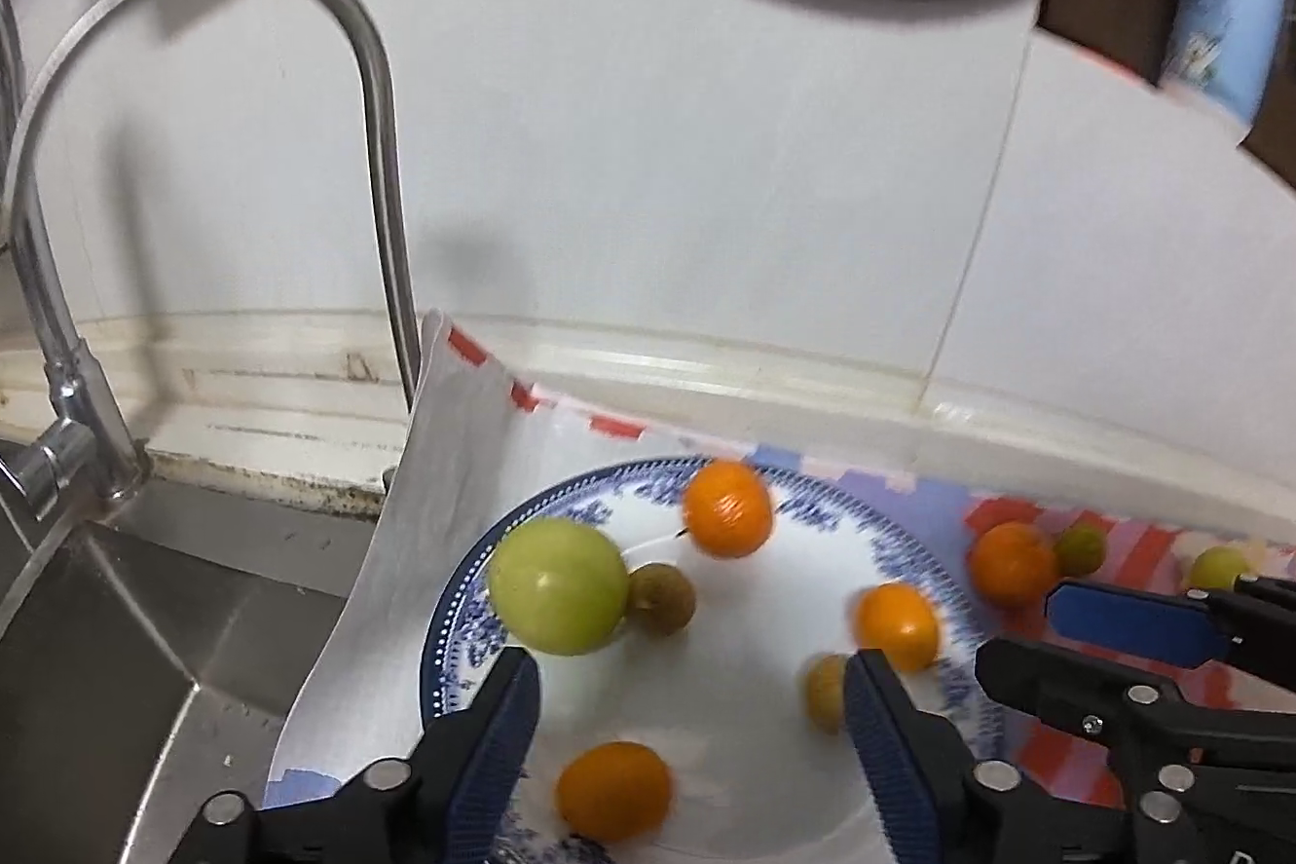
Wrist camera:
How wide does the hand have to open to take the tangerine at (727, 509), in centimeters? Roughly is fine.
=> 4cm or so.
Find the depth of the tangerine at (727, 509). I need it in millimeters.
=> About 243mm.
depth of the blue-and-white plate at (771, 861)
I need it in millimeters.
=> The camera is 166mm from the blue-and-white plate at (771, 861).
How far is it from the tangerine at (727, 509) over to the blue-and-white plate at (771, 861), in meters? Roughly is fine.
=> Estimated: 0.14m.
